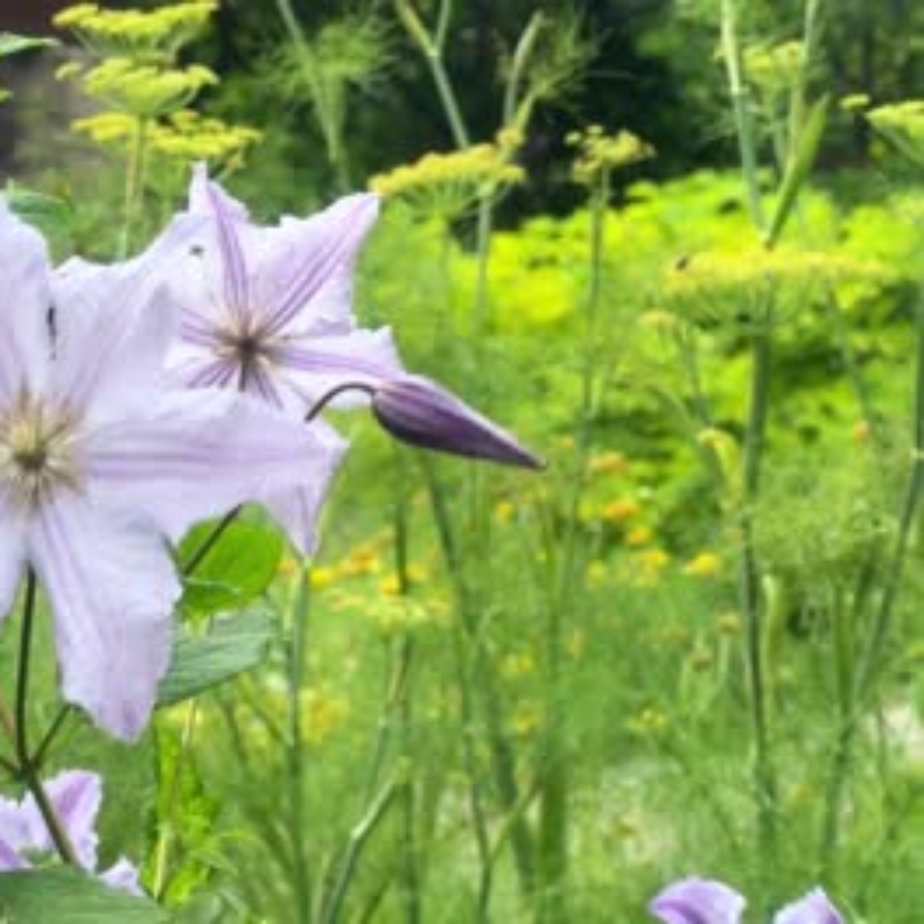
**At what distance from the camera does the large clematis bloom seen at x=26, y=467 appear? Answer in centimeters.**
90 cm, roughly.

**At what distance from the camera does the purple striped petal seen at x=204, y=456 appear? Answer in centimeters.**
90 cm, roughly.

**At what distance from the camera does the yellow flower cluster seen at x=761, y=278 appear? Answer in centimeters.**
204 cm, roughly.

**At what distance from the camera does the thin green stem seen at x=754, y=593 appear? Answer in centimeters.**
224 cm, roughly.

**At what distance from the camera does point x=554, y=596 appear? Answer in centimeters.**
245 cm, roughly.

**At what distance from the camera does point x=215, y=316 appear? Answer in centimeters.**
99 cm, roughly.

